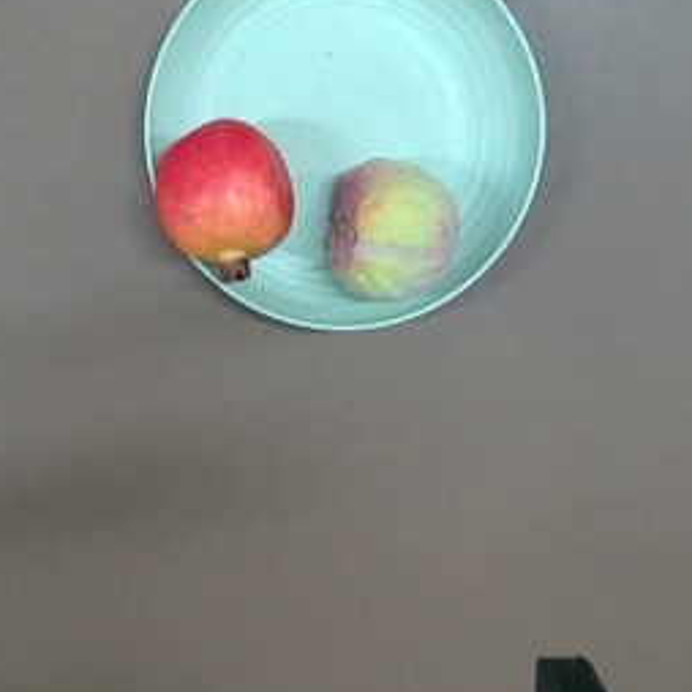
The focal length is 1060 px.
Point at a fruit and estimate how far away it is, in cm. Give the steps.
Position in the image: (224, 194)
Edge pixels: (174, 144), (274, 244)
Apparent size = sqrt((274 - 174)**2 + (244 - 144)**2) = 141 px
Real size ~ 7.5 cm
Distance from the camera = focal length * real size / apparent size = 1060 * 7.5 / 141 = 56.4 cm
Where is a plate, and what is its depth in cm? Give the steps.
Position in the image: (347, 39)
Edge pixels: (145, 129), (543, 129)
Apparent size = 543 - 145 = 398 px
Real size ~ 22.5 cm
Distance from the camera = focal length * real size / apparent size = 1060 * 22.5 / 398 = 59.9 cm
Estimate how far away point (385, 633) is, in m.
0.655
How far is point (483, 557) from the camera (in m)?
0.647
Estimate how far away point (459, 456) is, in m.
0.639
